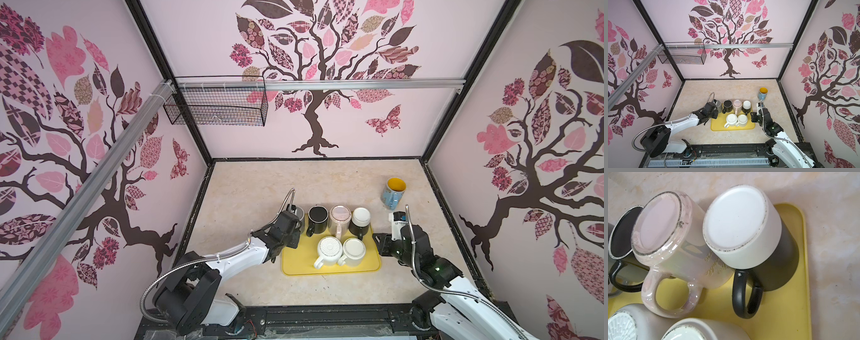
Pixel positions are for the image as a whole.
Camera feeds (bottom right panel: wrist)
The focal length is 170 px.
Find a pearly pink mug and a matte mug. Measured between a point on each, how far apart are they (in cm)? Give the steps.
Pearly pink mug: at (666, 234), depth ≈ 16.5 cm
Matte mug: at (740, 224), depth ≈ 15.0 cm
Gap in the image plane ≈ 7.2 cm
Depth gap = 16.5 - 15.0 = 1.5 cm
Distance = sqrt(gap in the image plane^2 + depth gap^2) = sqrt(7.2^2 + 1.5^2) = 7.4 cm
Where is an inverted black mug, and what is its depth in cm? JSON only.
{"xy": [623, 234], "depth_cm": 24.2}
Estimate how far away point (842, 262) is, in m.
0.20
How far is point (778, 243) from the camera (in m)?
0.16
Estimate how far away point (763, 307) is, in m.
0.22
